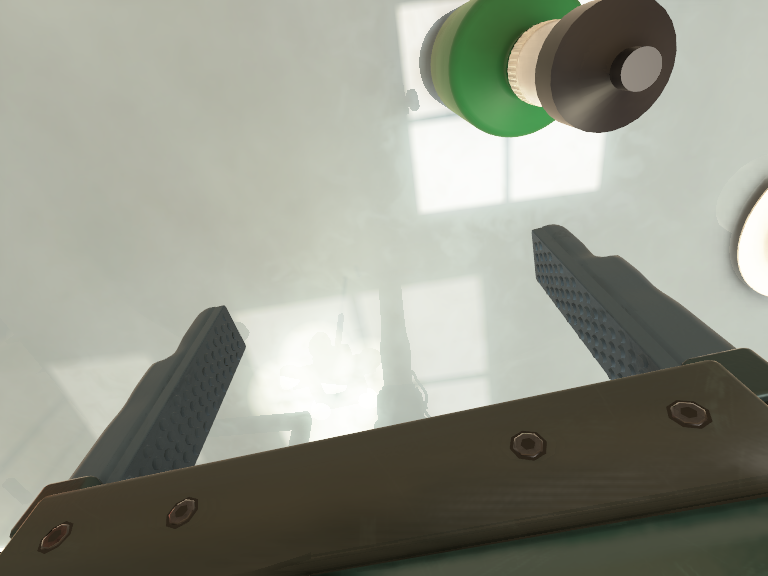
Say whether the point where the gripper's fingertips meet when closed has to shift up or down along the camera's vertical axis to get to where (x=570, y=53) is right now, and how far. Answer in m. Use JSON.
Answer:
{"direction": "up", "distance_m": 0.090}

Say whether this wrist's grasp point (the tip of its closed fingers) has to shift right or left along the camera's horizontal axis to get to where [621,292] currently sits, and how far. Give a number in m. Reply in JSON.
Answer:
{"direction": "right", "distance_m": 0.058}

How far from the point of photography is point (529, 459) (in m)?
0.055

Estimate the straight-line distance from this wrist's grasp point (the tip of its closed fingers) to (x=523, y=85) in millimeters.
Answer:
145

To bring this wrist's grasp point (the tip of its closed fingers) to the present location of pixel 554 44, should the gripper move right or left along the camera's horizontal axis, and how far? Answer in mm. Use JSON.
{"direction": "right", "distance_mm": 68}

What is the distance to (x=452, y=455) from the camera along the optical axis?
0.191 feet

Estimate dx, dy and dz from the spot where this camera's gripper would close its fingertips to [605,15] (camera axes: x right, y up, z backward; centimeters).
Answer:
(8.2, 10.0, 0.0)

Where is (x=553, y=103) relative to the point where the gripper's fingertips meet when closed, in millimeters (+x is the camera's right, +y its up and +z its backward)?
(70, 76, -18)

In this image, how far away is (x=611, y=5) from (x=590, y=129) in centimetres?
4.3

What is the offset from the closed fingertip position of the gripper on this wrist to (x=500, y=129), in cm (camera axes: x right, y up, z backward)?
(7.9, 10.6, -12.5)

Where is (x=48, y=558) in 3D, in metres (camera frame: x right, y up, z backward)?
(-0.048, -0.039, -0.060)

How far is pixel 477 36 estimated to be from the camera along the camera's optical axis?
0.249 m

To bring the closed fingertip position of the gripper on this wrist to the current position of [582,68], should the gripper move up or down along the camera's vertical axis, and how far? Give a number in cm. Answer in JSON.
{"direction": "up", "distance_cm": 8.4}

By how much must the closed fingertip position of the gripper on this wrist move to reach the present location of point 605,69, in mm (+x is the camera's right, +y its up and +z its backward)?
(83, 81, -1)

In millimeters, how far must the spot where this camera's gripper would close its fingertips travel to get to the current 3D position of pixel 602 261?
73

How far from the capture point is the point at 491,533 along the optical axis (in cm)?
4.8

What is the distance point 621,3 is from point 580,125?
4.2 cm

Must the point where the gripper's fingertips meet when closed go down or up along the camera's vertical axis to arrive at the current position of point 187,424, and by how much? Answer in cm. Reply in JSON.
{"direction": "down", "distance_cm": 3.6}

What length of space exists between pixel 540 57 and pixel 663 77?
0.047m

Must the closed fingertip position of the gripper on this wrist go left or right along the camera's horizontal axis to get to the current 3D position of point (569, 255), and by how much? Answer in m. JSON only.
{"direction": "right", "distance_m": 0.055}
